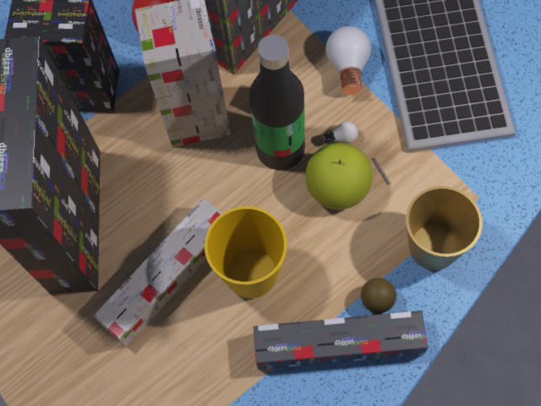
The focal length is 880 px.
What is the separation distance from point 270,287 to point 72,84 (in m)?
0.339

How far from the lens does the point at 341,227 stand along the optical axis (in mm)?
1040

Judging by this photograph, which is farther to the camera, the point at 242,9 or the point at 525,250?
the point at 525,250

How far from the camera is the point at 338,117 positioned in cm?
109.4

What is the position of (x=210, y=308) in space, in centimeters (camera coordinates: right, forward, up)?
(-6.9, 101.0, -12.1)

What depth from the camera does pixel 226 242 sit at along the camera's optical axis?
991 mm

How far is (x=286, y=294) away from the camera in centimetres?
101.3

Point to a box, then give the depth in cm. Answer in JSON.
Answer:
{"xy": [35, 167], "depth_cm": 80.0}

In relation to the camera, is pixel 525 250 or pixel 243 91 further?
pixel 525 250

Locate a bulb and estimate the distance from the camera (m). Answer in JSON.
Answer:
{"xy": [341, 134], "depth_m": 1.060}

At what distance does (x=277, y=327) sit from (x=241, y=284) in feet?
0.259

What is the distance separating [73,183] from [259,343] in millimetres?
266

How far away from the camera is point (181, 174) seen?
3.525ft

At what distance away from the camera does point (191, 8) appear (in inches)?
36.44

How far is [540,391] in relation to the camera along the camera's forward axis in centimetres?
166.6

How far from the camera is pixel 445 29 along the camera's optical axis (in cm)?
111.5

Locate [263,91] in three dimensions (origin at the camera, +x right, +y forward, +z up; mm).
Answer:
(-8, 921, 116)

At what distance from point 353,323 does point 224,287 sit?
0.159 meters

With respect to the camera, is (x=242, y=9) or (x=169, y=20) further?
(x=242, y=9)
